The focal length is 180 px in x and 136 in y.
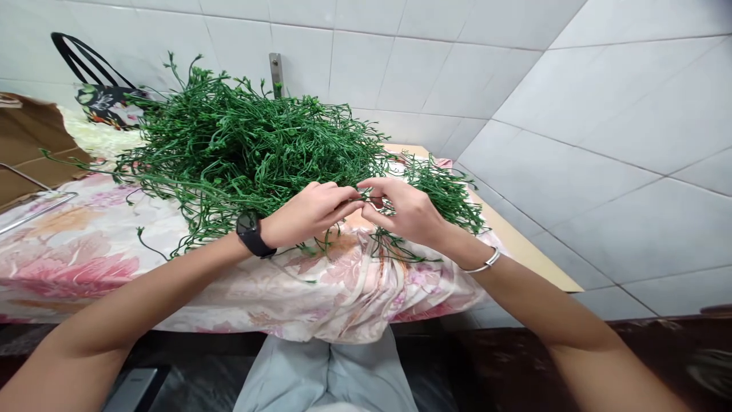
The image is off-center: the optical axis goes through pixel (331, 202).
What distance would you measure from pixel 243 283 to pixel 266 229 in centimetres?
10.3

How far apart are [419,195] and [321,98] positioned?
56.5cm

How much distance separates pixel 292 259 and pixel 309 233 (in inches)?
3.20

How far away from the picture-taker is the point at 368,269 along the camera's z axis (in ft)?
0.744

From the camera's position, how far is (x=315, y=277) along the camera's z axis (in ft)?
0.705

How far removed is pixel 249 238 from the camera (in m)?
0.167

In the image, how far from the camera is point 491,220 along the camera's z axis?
1.121 ft

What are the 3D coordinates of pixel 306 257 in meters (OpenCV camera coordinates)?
(-0.033, 0.094, 0.234)

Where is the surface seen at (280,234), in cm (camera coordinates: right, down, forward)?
(-5.0, 4.0, 17.3)

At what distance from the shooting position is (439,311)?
0.269 metres

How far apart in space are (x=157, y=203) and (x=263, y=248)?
27.2 centimetres

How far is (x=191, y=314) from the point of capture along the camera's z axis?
34.5 centimetres

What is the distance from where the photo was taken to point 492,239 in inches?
11.60

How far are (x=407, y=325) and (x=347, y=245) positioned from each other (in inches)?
39.68

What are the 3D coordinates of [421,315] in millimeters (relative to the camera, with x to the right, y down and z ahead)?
(144, 241, 292)

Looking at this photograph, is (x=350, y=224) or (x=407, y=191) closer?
(x=407, y=191)

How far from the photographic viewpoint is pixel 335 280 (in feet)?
0.704

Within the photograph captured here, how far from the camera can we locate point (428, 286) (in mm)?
216

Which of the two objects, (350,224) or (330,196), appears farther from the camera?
(350,224)

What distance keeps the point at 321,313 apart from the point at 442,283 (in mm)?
177
